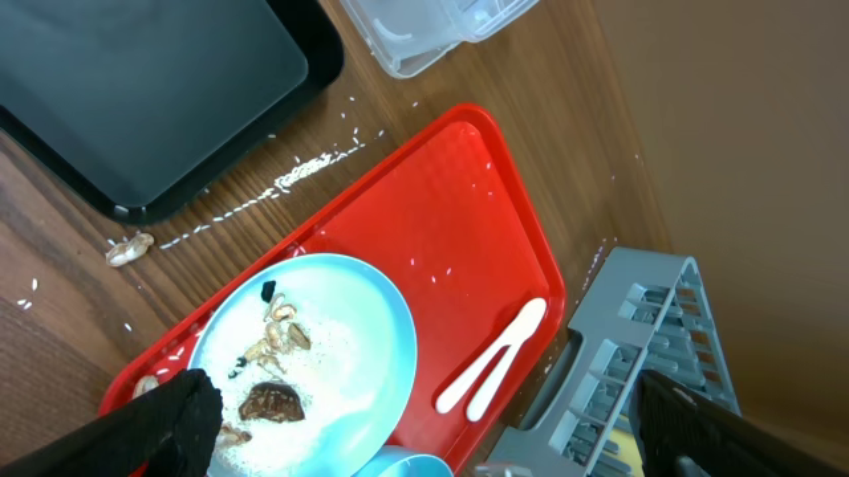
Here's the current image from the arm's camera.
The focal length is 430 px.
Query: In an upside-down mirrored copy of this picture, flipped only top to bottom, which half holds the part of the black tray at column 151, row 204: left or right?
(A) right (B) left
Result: (B) left
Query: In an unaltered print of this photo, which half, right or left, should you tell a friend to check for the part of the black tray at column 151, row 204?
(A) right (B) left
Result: (B) left
